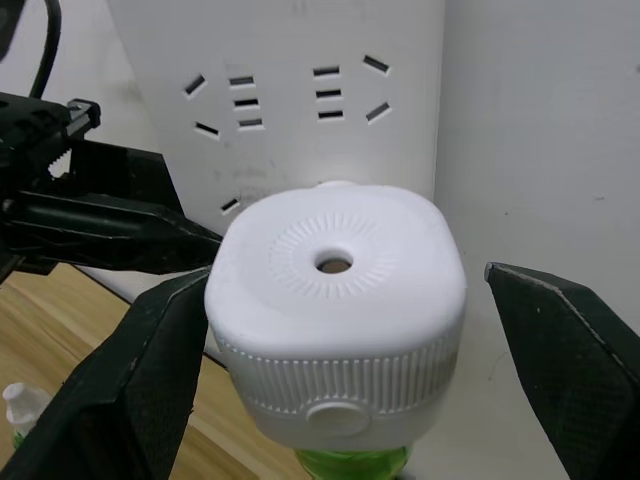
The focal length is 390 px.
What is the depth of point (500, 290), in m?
0.10
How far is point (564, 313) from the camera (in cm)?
7.1
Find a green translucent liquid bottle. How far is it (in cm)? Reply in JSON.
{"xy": [323, 464], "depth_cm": 10.8}
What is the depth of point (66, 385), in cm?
6.1
